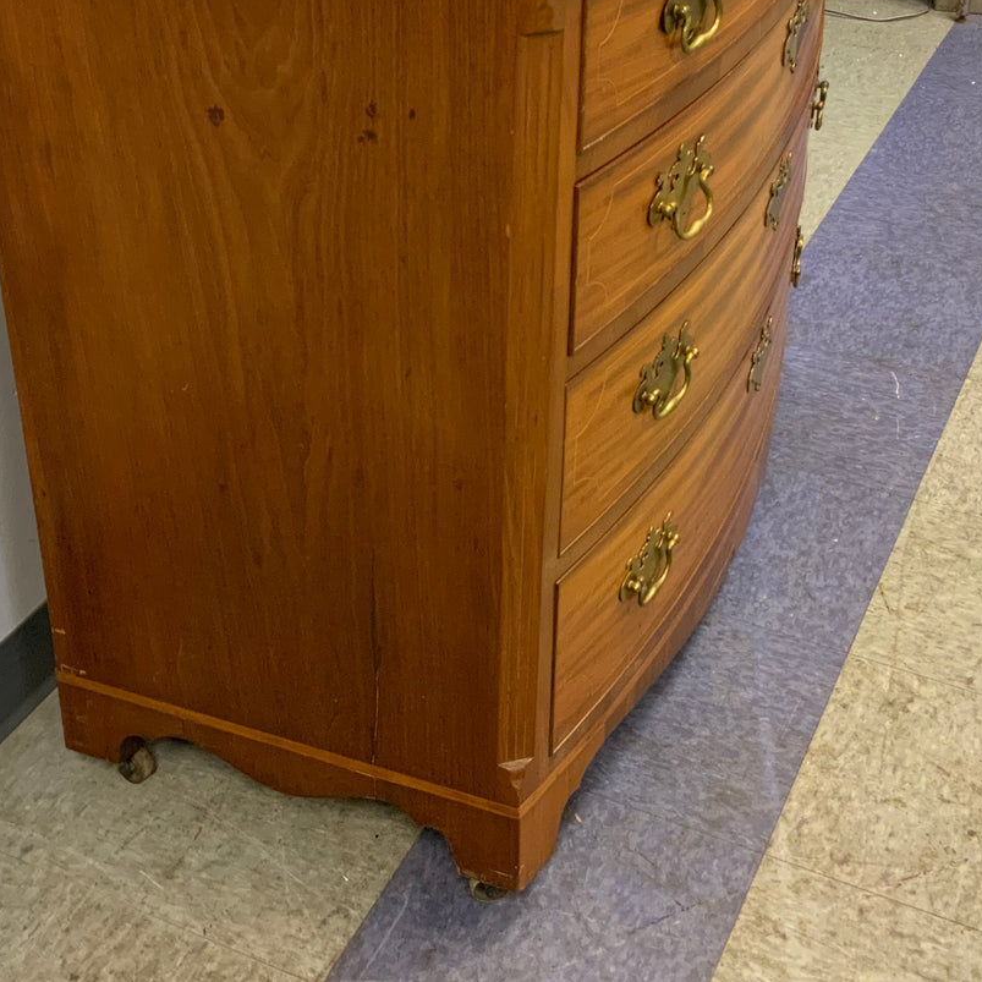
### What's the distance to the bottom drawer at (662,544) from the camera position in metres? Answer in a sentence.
From the lens, the bottom drawer at (662,544) is about 2.36 m away.

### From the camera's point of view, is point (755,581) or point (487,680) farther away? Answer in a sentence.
Comparing how far point (487,680) and point (755,581) are from the camera, the farther is point (755,581).

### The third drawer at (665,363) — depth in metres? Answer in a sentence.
From the lens, the third drawer at (665,363) is about 2.26 m away.

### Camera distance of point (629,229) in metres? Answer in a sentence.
Point (629,229) lies at roughly 2.13 m from the camera.

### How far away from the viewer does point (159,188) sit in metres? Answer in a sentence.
The z-distance from the camera to point (159,188) is 2.11 m.

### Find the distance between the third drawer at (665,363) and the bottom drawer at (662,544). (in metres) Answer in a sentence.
The 3D distance between the third drawer at (665,363) and the bottom drawer at (662,544) comes to 0.21 m.

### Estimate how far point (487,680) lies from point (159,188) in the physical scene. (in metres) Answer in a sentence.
A string stretched from point (159,188) to point (487,680) would measure 0.55 m.

